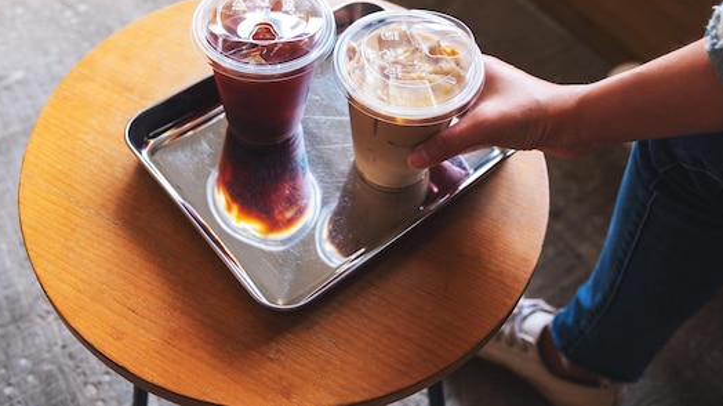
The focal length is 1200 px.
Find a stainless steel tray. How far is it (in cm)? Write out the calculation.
Location: (313, 174)
Endpoints: (131, 149), (429, 216)
Span in pixels = √((429 - 131)² + (216 - 149)²) = 305 px
True span ≈ 22.0 cm
Distance = focal length · true span / span in pixels = 1200 · 22.0 / 305 = 86.6 cm
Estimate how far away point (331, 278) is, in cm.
80.3
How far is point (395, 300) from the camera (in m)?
0.802
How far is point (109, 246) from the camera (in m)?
0.822
